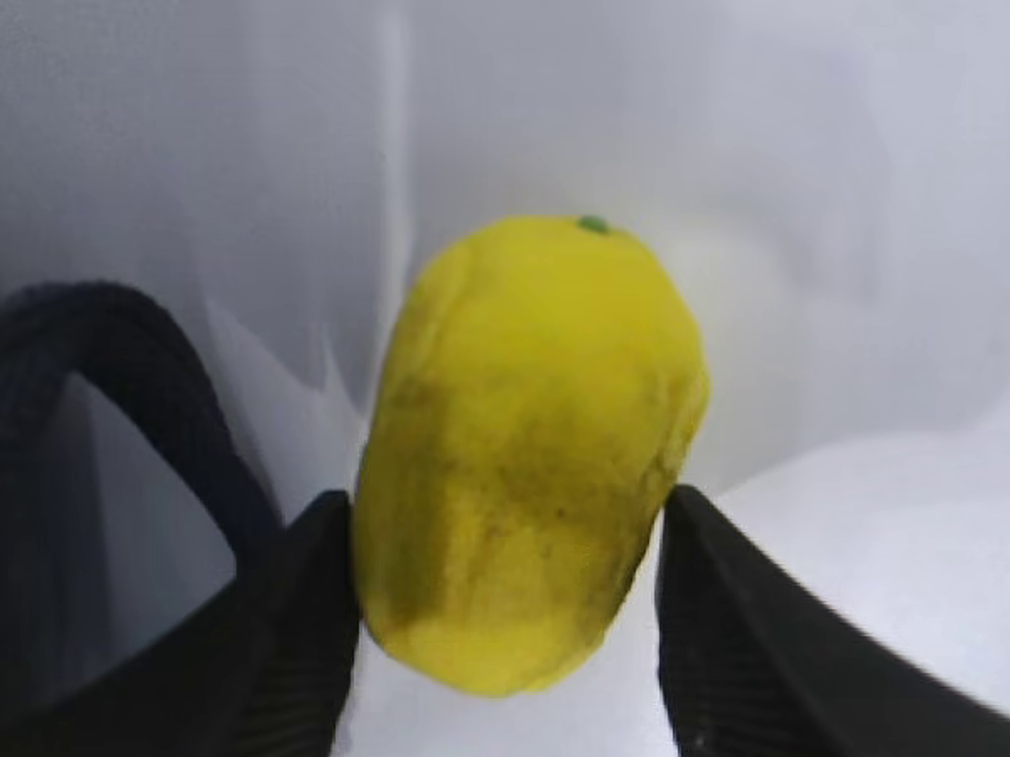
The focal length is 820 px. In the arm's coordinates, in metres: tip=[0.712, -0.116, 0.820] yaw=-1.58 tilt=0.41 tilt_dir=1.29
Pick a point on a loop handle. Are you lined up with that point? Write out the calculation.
Loop handle: at (86, 403)
Spot straight below the gripper: (500, 544)
Error right in the image ≈ -0.093 m
Error up in the image ≈ 0.004 m
Image right, in the arm's axes = (cos(yaw), sin(yaw)) = (cos(-1.58), sin(-1.58)) = (-0.009, -1.000)
Image up, in the arm's axes = (-sin(yaw), cos(yaw)) = (1.000, -0.009)
Move = error right × image right + error up × image up = -0.093 × (-0.009, -1.000) + 0.004 × (1.000, -0.009) = (0.005, 0.093) m
New position = tip + move = (0.712, -0.116) + (0.005, 0.093) = (0.717, -0.023) m
Length of the move = √(0.005² + 0.093²) = 0.093 m
Lined up (within 0.02 m)? 0.093 ≥ 0.02, so no
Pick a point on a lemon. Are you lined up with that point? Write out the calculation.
Lemon: at (529, 455)
Spot straight below the gripper: (500, 544)
Error right in the image ≈ 0.009 m
Error up in the image ≈ 0.020 m
Image right, in the arm's axes = (cos(yaw), sin(yaw)) = (cos(-1.58), sin(-1.58)) = (-0.009, -1.000)
Image up, in the arm's axes = (-sin(yaw), cos(yaw)) = (1.000, -0.009)
Move = error right × image right + error up × image up = 0.009 × (-0.009, -1.000) + 0.020 × (1.000, -0.009) = (0.020, -0.009) m
New position = tip + move = (0.712, -0.116) + (0.020, -0.009) = (0.732, -0.125) m
Length of the move = √(0.020² + (-0.009)²) = 0.022 m
Lined up (within 0.02 m)? 0.022 ≥ 0.02, so no
